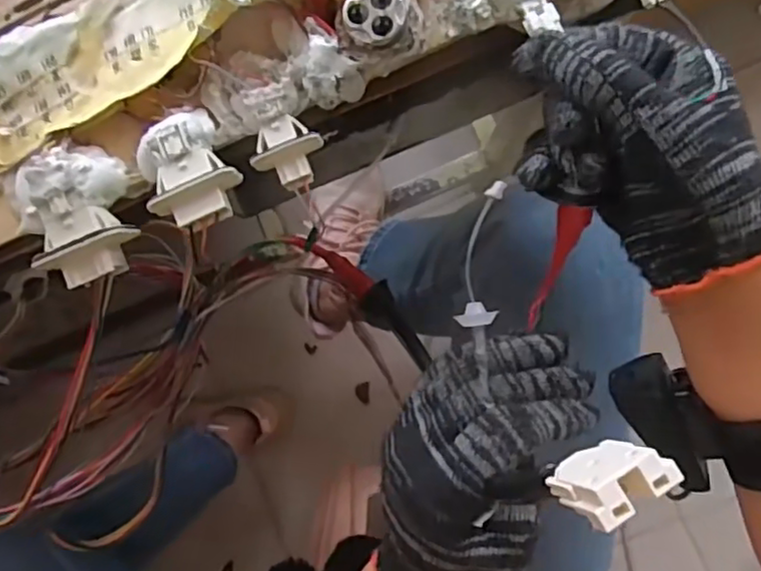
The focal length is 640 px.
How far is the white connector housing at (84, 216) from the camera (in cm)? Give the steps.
Edge pixels: (74, 145), (74, 289)
Actual span ~ 6.5 cm
Span in pixels = 289 - 145 = 144 px
Distance from the camera = focal length * actual span / span in pixels = 640 * 6.5 / 144 = 28.9 cm
